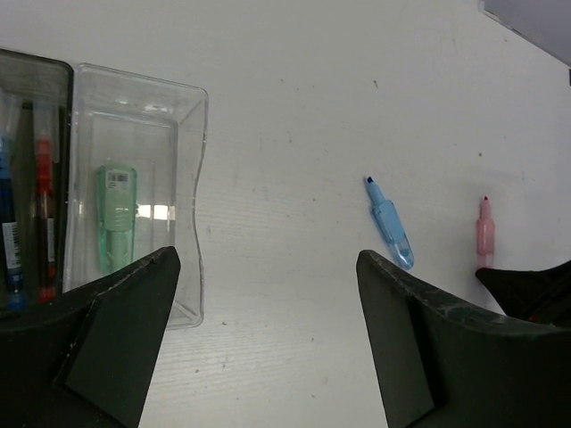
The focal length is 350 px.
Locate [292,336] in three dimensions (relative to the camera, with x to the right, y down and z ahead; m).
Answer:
(0.013, 0.114, 0.334)

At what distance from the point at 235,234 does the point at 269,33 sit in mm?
199

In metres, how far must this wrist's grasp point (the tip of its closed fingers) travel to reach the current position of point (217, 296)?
0.168

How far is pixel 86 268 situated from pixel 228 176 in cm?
13.5

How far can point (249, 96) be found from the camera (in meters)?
0.326

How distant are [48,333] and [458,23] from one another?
23.28 inches

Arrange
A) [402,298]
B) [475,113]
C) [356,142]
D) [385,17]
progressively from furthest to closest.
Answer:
[475,113] > [385,17] > [356,142] > [402,298]

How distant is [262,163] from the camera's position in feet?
1.079

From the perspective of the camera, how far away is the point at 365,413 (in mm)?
371

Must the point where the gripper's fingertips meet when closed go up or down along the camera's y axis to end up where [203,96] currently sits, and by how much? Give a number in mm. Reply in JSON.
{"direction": "up", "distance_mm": 101}

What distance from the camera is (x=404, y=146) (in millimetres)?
421

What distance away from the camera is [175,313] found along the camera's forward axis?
0.907ft

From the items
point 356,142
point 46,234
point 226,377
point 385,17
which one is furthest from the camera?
point 385,17

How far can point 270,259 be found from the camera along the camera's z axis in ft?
1.076

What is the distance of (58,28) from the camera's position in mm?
255

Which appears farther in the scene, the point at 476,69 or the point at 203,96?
the point at 476,69

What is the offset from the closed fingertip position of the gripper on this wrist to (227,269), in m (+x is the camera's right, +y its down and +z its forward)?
(-0.040, 0.029, 0.158)

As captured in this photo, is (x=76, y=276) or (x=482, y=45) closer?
(x=76, y=276)

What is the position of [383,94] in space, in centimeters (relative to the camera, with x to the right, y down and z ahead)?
(12.2, -14.4, 40.9)

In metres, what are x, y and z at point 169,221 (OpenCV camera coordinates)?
(-0.089, 0.003, 0.285)

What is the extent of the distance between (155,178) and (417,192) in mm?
305

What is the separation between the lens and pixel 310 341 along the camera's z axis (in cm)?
34.3

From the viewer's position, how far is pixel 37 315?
7.9cm

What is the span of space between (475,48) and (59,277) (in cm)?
58.3

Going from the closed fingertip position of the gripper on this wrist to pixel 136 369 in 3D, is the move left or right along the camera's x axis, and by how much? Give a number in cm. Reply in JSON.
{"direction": "left", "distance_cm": 3.9}

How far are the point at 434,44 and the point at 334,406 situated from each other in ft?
1.503
